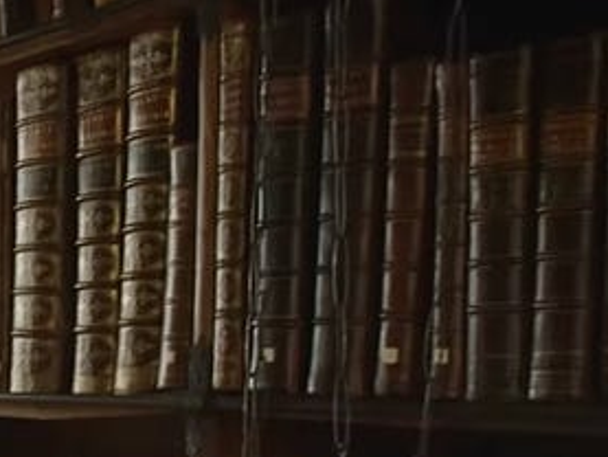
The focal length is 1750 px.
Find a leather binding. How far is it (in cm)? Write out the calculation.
Pixel: (288, 194)
Edge pixels: (271, 387), (306, 14)
Size in the image = √((306 − 271)² + (387 − 14)²) = 375 px
True size ≈ 35.3 cm
Distance from the camera = focal length × true size ÷ size in the image = 1750 × 35.3 ÷ 375 = 164.7 cm
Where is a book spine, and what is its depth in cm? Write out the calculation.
Pixel: (231, 205)
Edge pixels: (227, 389), (240, 20)
Size in the image = √((240 − 227)² + (389 − 20)²) = 369 px
True size ≈ 35.6 cm
Distance from the camera = focal length × true size ÷ size in the image = 1750 × 35.6 ÷ 369 = 168.8 cm
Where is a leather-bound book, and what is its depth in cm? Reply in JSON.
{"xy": [350, 201], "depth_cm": 160.8}
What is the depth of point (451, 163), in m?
1.56
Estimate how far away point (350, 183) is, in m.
1.61
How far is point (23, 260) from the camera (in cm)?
189.6
